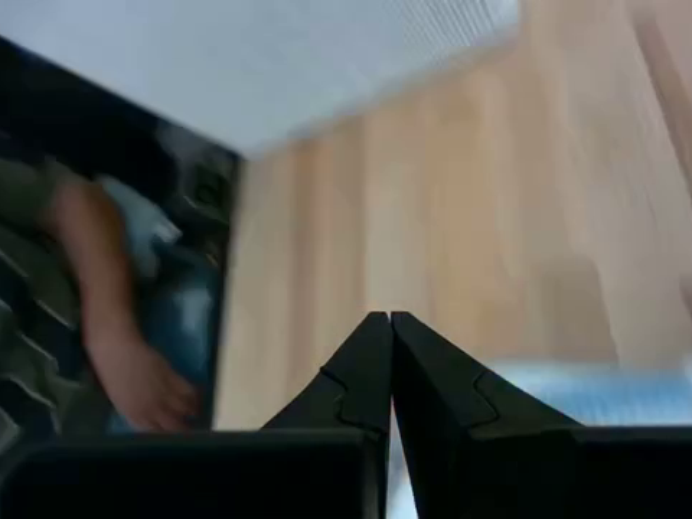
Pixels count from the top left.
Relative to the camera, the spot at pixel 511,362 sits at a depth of 229 mm.
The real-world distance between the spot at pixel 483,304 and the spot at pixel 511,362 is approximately 34 mm.
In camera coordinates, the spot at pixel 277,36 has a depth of 293 mm.
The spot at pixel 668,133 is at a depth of 217 mm.
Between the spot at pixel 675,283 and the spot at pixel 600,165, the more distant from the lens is the spot at pixel 600,165.
